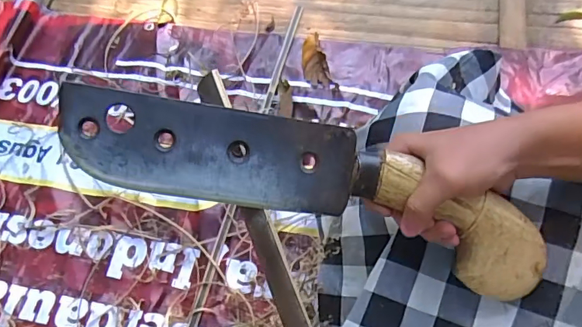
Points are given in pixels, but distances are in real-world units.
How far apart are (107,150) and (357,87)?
0.46 m

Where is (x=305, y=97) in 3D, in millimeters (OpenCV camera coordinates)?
(22, -102, 722)

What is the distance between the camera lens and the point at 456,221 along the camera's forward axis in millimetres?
349

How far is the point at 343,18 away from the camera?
806mm

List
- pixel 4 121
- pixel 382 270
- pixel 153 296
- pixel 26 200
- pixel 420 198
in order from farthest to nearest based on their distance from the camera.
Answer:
pixel 4 121, pixel 26 200, pixel 153 296, pixel 382 270, pixel 420 198

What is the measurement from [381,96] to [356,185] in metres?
0.40

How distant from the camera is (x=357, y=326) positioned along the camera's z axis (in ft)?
1.25

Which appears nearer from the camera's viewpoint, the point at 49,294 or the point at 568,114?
the point at 568,114

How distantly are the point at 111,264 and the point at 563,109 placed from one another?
1.830ft

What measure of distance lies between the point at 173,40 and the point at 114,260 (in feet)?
1.27

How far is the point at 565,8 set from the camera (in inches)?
29.85

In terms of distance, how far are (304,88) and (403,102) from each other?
298 mm

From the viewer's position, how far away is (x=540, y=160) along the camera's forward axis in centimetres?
34.4

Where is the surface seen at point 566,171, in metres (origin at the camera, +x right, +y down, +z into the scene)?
(0.212, 0.006, 0.354)

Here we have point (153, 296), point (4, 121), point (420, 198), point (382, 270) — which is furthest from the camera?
point (4, 121)

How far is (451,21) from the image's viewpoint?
30.76 inches

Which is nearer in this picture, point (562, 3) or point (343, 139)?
point (343, 139)

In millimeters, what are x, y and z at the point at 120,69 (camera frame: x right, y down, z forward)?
(-292, -161, 800)

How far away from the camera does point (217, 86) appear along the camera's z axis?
38.1 centimetres

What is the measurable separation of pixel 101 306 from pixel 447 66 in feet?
1.69

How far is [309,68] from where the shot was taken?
742 mm

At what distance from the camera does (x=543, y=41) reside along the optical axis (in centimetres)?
72.3

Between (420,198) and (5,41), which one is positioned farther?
(5,41)
